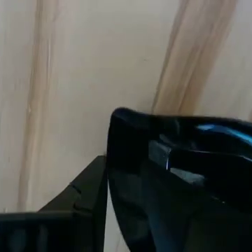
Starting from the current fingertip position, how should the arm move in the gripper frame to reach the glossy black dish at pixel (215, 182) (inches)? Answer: 1.7 inches to the right, then 0.3 inches down, then 0.1 inches back.
